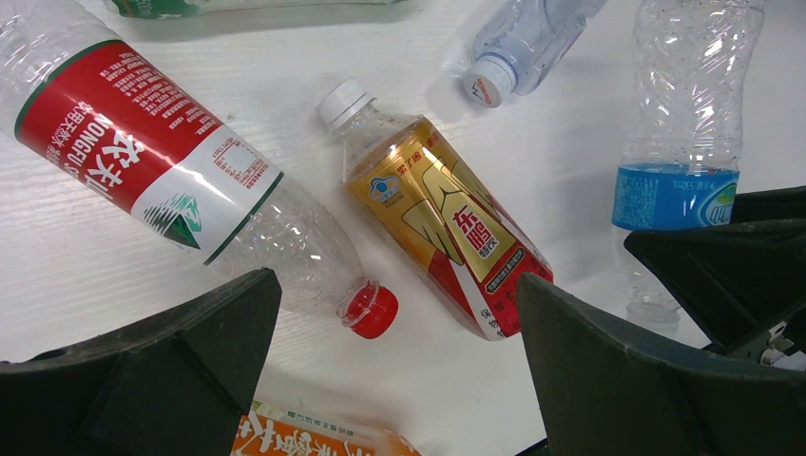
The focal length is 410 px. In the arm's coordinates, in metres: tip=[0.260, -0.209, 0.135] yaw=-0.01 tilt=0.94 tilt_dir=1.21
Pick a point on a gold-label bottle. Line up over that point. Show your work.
Gold-label bottle: at (447, 228)
Spot straight below the gripper: (339, 260)
Offset right in the picture ≈ 0.058 m
Offset up in the picture ≈ 0.017 m
Picture right, in the arm's axes = (cos(yaw), sin(yaw)) = (cos(-0.01), sin(-0.01)) = (1.000, -0.010)
Picture up, in the arm's axes = (-sin(yaw), cos(yaw)) = (0.010, 1.000)
Move = offset right × picture right + offset up × picture up = 0.058 × (1.000, -0.010) + 0.017 × (0.010, 1.000) = (0.058, 0.016) m
Target = tip + move = (0.260, -0.209) + (0.058, 0.016) = (0.318, -0.193) m
Length of the move = √(0.058² + 0.016²) = 0.060 m
Lined up to begin with (within 0.02 m)? 0.060 ≥ 0.02, so no
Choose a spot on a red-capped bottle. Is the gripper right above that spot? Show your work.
Red-capped bottle: at (190, 180)
Spot straight below the gripper: (339, 260)
Offset right in the picture ≈ -0.070 m
Offset up in the picture ≈ 0.039 m
Picture right, in the arm's axes = (cos(yaw), sin(yaw)) = (cos(-0.01), sin(-0.01)) = (1.000, -0.010)
Picture up, in the arm's axes = (-sin(yaw), cos(yaw)) = (0.010, 1.000)
Move = offset right × picture right + offset up × picture up = -0.070 × (1.000, -0.010) + 0.039 × (0.010, 1.000) = (-0.070, 0.040) m
Target = tip + move = (0.260, -0.209) + (-0.070, 0.040) = (0.190, -0.169) m
Length of the move = √((-0.070)² + 0.040²) = 0.081 m
Lined up (within 0.02 m)? 0.081 ≥ 0.02, so no
